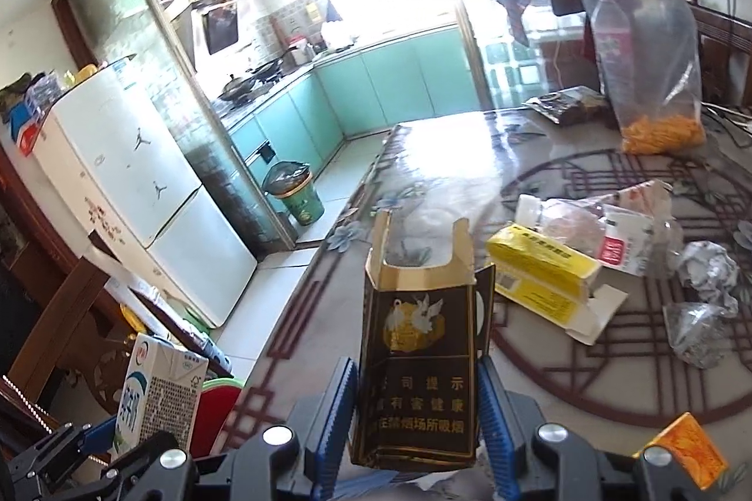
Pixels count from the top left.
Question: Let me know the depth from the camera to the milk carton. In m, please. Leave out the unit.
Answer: 0.165

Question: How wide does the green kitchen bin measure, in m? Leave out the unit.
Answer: 0.234

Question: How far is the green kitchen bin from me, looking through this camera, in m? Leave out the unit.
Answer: 1.982

